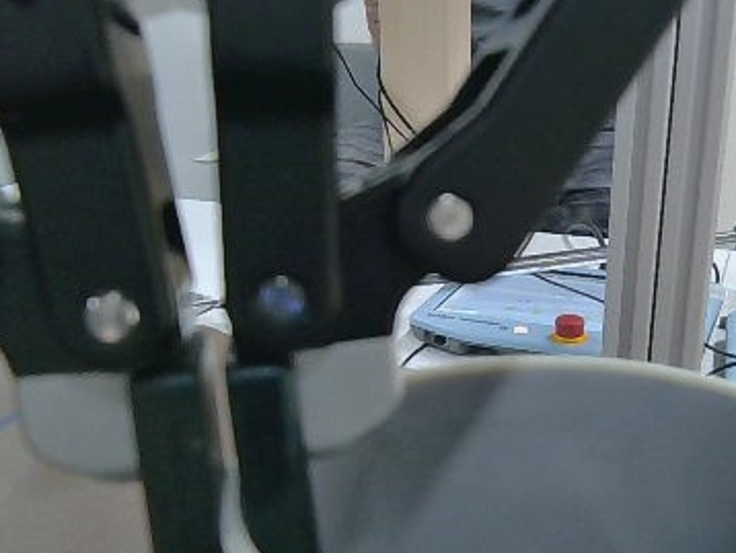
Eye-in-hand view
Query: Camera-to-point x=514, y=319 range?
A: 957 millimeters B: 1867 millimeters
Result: A
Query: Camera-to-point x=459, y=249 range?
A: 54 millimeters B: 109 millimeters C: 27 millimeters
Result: B
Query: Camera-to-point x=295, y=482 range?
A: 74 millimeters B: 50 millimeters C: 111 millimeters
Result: C
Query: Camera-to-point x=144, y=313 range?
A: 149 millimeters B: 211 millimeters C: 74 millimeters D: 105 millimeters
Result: D
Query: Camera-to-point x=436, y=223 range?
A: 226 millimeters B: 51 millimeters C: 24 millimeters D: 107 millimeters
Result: D
